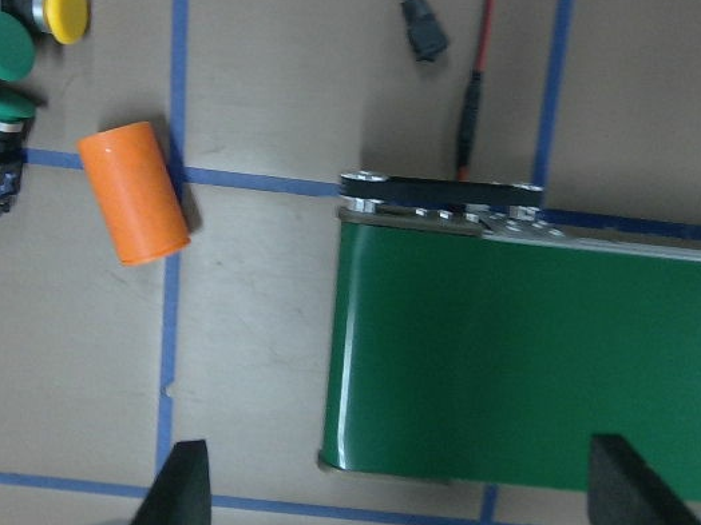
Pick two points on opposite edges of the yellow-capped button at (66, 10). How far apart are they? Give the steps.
Real size ≈ 2.7 cm
Endpoints: (43, 10), (87, 10)
Size in pixels = 87 - 43 = 44 px
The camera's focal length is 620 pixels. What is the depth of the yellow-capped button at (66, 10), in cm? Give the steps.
Distance = focal length × real size / size in pixels = 620 × 2.7 / 44 = 38.0 cm
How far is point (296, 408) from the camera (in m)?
0.444
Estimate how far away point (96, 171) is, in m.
0.372
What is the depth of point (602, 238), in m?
0.420
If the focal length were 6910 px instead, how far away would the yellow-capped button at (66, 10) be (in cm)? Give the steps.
Distance = focal length × real size / size in pixels = 6910 × 2.7 / 44 = 424.0 cm
